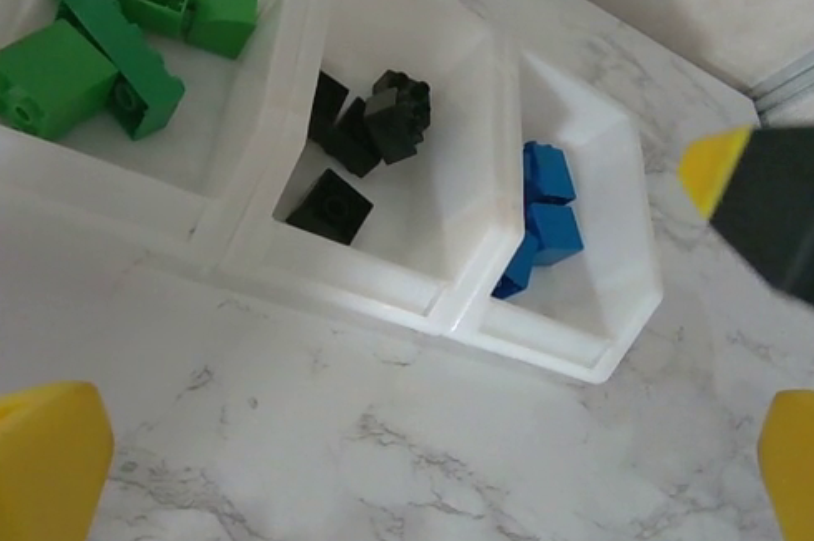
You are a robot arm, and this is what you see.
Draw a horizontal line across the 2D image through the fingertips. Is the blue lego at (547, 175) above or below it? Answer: above
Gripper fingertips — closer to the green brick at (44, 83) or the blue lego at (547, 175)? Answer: the green brick
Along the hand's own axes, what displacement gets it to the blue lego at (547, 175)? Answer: 7.3 cm right, 11.8 cm down and 32.7 cm forward
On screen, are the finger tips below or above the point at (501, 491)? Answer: above
